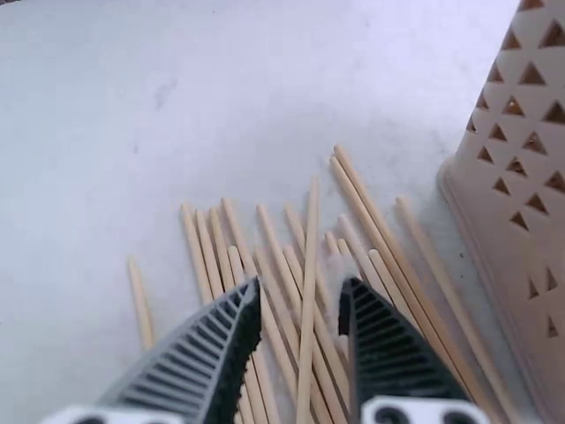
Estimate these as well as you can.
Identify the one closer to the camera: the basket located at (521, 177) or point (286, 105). the basket located at (521, 177)
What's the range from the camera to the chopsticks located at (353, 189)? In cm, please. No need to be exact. 22 centimeters
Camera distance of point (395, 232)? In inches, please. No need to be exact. 8 inches
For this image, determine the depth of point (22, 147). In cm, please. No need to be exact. 27 centimeters
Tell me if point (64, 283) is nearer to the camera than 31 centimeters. yes
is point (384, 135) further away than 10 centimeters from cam yes
